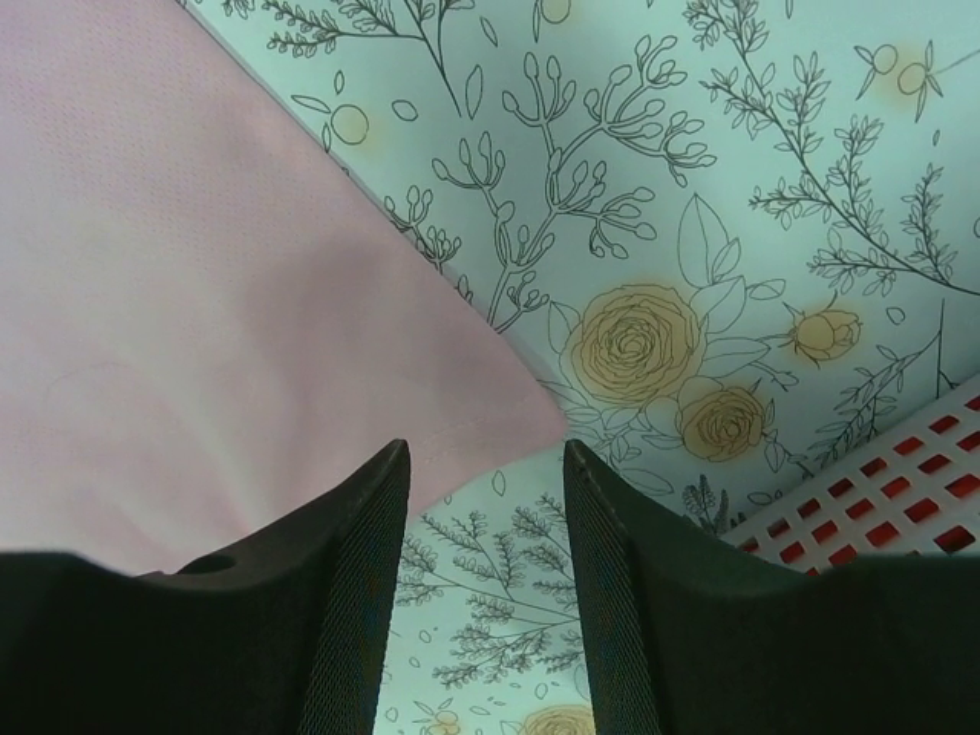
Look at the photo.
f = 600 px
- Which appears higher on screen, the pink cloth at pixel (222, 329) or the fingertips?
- In the picture, the pink cloth at pixel (222, 329) appears higher than the fingertips.
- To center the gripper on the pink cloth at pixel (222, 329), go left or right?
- I'm going with left.
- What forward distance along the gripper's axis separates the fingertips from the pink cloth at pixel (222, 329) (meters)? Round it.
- Approximately 0.04 m.
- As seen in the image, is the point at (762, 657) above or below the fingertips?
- The point at (762, 657) appears below the fingertips in the image.
